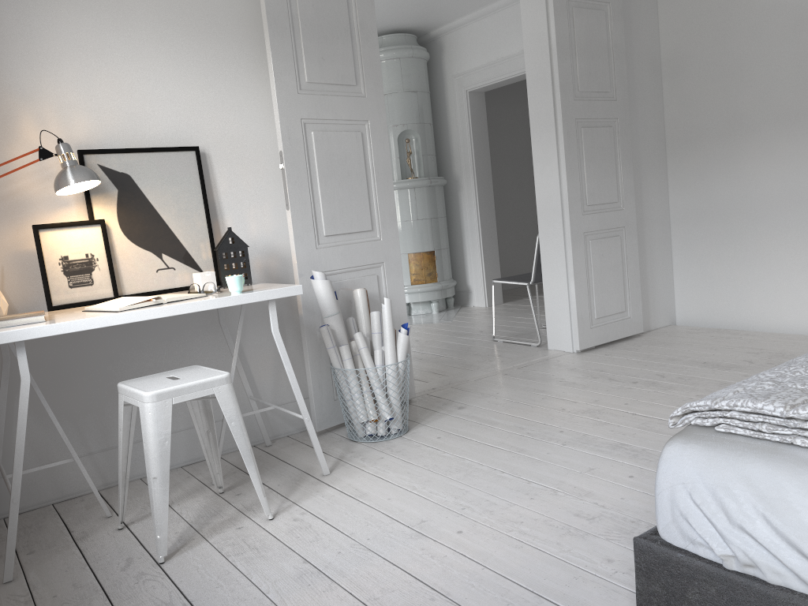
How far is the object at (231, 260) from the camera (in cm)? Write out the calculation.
Endpoints: (228, 227), (250, 285)
Physical size ≈ 26.0 cm
Size in the image = √((250 − 228)² + (285 − 227)²) = 62 px
Focal length ≈ 700 px
Depth = focal length × physical size ÷ size in the image = 700 × 26.0 ÷ 62 = 293.5 cm
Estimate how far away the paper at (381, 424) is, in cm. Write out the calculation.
Endpoints: (377, 349), (384, 435)
Physical size ≈ 40.3 cm
Size in the image = √((384 − 377)² + (435 − 349)²) = 86 px
Depth = focal length × physical size ÷ size in the image = 700 × 40.3 ÷ 86 = 328.0 cm
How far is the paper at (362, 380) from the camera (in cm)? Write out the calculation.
Endpoints: (353, 340), (377, 431)
Physical size ≈ 43.4 cm
Size in the image = √((377 − 353)² + (431 − 340)²) = 94 px
Depth = focal length × physical size ÷ size in the image = 700 × 43.4 ÷ 94 = 323.2 cm
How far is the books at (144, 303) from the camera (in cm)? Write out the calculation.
Endpoints: (84, 310), (204, 294)
Physical size ≈ 44.1 cm
Size in the image = √((204 − 84)² + (310 − 294)²) = 121 px
Depth = focal length × physical size ÷ size in the image = 700 × 44.1 ÷ 121 = 255.1 cm
